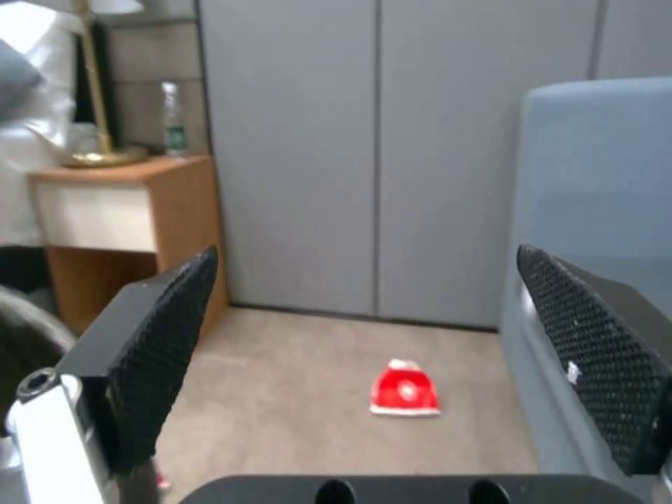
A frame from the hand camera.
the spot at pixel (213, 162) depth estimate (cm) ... 119
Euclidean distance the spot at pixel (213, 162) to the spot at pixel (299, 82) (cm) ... 38
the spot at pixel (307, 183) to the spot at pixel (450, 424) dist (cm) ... 71
